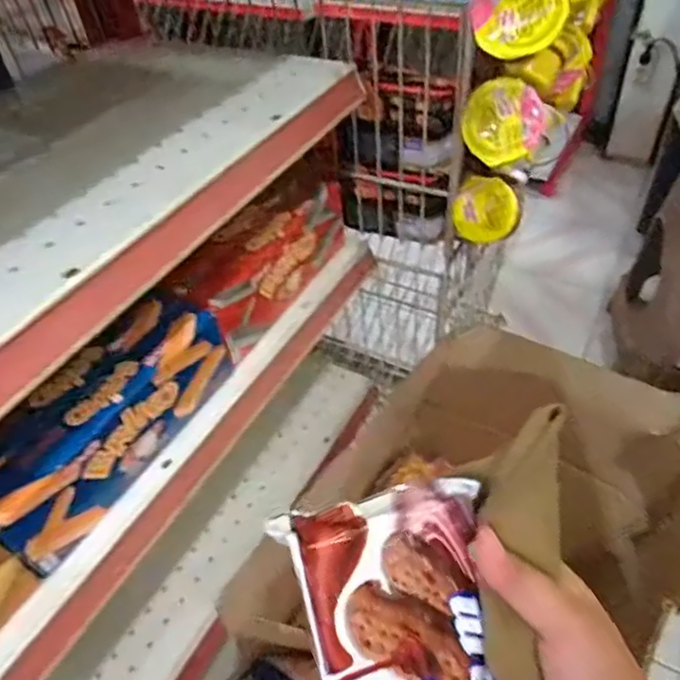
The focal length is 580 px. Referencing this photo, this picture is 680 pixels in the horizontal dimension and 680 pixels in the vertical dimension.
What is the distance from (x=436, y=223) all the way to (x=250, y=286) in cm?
25.1

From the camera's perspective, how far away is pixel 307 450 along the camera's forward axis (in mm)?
766

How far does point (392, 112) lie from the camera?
0.589 metres

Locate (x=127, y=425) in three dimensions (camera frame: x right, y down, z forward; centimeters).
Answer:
(-15.8, 6.3, 44.2)

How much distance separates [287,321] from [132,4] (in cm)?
38.5

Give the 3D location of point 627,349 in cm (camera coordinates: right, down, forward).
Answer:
(67.5, 2.2, 134.4)

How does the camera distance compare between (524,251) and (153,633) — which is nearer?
(153,633)

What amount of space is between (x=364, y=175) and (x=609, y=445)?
0.475m

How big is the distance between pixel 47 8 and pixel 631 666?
86.8 centimetres

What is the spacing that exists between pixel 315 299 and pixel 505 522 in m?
0.368

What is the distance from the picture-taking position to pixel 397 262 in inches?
28.50

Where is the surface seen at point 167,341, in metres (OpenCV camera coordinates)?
(-0.134, 0.001, 0.462)

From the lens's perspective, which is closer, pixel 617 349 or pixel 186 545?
pixel 186 545

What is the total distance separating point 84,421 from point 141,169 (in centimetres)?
18.4

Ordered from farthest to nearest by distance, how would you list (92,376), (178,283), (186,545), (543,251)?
(543,251)
(186,545)
(178,283)
(92,376)

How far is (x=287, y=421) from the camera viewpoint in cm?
78.1

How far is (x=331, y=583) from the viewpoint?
28.2cm

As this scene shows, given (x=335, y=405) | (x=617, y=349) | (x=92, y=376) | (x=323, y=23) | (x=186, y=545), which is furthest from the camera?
(x=617, y=349)

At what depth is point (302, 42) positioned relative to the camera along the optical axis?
589mm

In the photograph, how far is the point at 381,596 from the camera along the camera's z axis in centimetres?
28.2

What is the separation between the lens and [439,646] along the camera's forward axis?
0.924ft

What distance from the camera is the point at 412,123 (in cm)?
58.7

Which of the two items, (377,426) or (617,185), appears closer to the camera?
(377,426)
